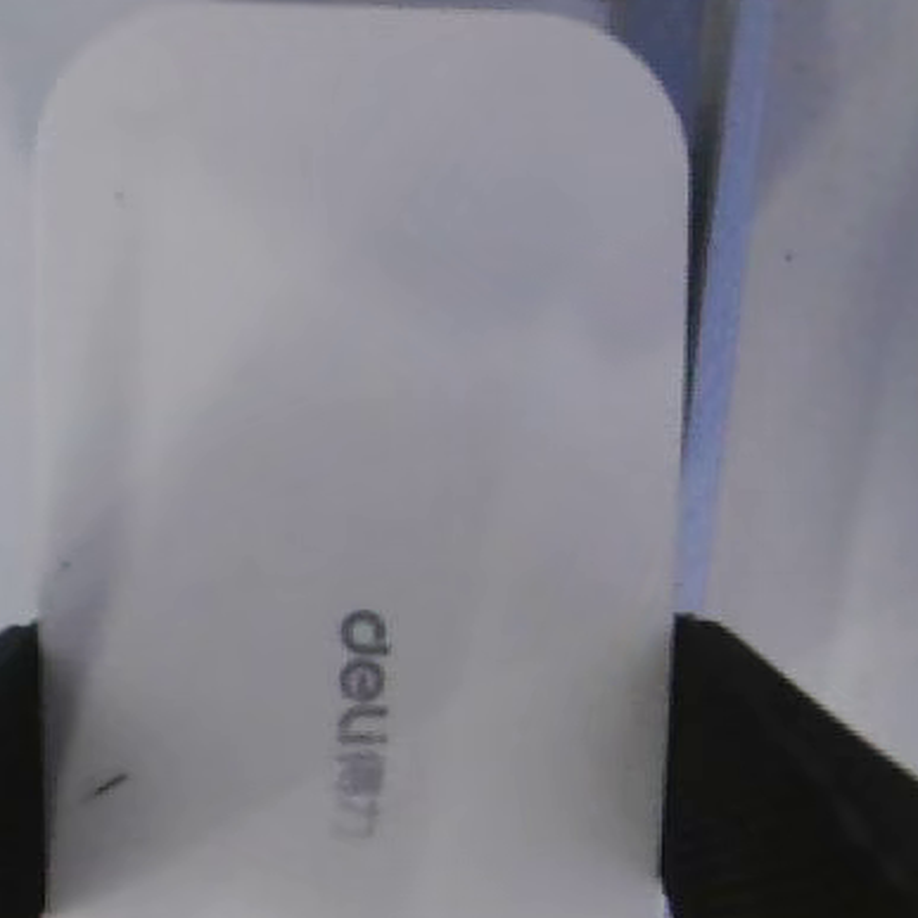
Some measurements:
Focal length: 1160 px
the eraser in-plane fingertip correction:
0.1 centimetres right, then 2.3 centimetres up
